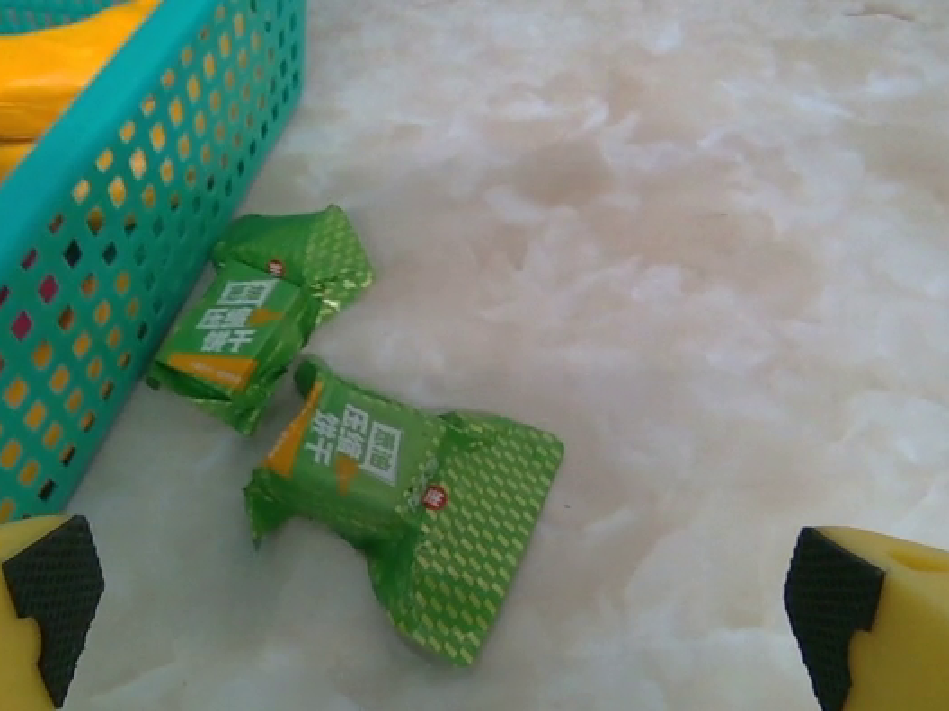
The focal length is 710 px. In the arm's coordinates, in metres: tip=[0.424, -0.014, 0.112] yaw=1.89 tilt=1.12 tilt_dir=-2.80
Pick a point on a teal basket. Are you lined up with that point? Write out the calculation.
Teal basket: pixel (90, 223)
Spot straight below the gripper: (460, 691)
Gap right in the image ≈ -0.089 m
Gap up in the image ≈ 0.093 m
Image right, in the arm's axes = (cos(yaw), sin(yaw)) = (cos(1.89), sin(1.89)) = (-0.314, 0.949)
Image up, in the arm's axes = (-sin(yaw), cos(yaw)) = (-0.949, -0.314)
Move = gap right * image right + gap up * image up = -0.089 * (-0.314, 0.949) + 0.093 * (-0.949, -0.314) = (-0.060, -0.114) m
Goal = tip + move = (0.424, -0.014) + (-0.060, -0.114) = (0.364, -0.128) m
Length of the move = sqrt((-0.060)^2 + (-0.114)^2) = 0.129 m
Lined up (within 0.02 m)? 0.129 >= 0.02, so no
